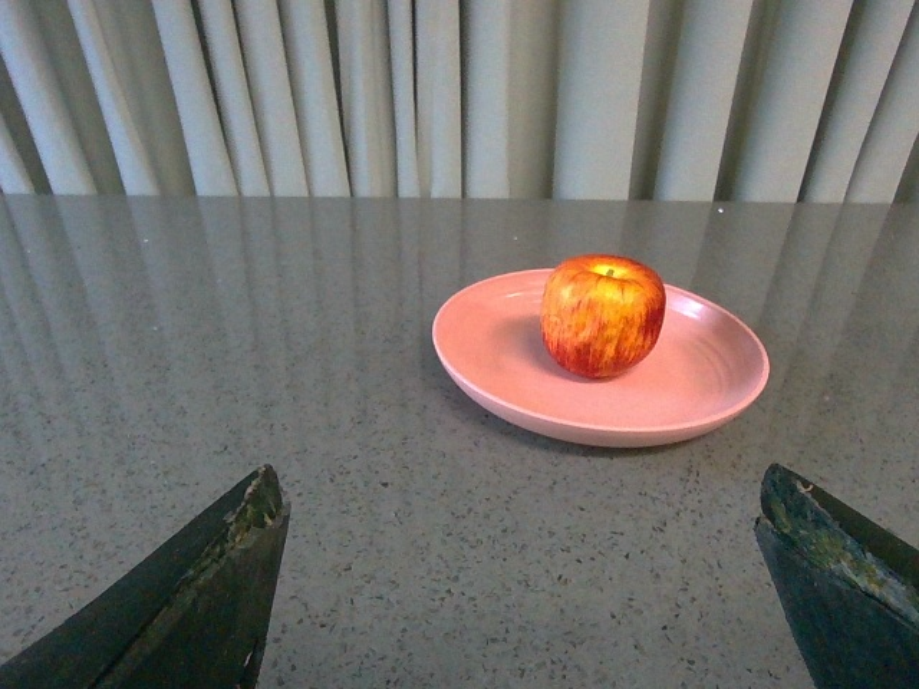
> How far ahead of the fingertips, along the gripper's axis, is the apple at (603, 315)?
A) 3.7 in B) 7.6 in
B) 7.6 in
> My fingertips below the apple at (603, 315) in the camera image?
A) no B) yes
B) yes
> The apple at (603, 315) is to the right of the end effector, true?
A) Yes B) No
A) Yes
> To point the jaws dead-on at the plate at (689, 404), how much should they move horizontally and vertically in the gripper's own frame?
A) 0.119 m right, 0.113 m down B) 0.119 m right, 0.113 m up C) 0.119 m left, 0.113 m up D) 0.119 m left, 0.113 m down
A) 0.119 m right, 0.113 m down
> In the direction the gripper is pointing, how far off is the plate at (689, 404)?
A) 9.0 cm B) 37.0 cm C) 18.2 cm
C) 18.2 cm
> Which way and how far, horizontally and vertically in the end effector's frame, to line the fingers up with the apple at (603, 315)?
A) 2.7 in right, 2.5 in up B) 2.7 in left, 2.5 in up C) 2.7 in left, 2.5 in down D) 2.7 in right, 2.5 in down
D) 2.7 in right, 2.5 in down
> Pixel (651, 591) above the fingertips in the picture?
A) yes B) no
B) no
